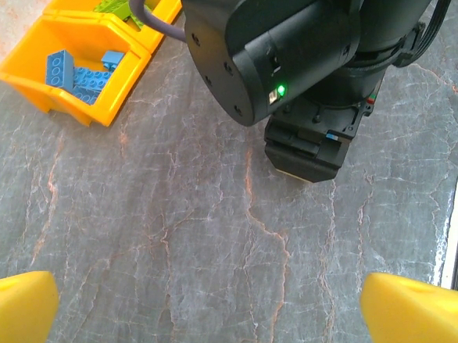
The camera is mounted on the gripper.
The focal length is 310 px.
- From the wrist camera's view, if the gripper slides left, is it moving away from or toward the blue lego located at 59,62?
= toward
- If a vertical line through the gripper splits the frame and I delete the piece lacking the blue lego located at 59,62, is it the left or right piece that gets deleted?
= right
